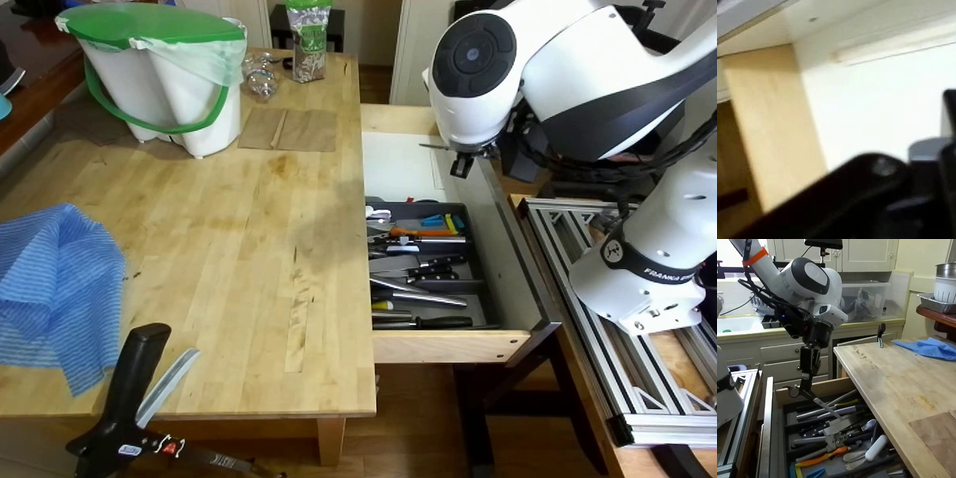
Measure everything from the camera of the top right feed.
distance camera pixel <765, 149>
69.3 centimetres
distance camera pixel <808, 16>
54.7 centimetres
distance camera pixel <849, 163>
12.4 centimetres
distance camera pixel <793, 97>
71.5 centimetres
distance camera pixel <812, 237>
10.1 centimetres
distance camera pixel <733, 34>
53.7 centimetres
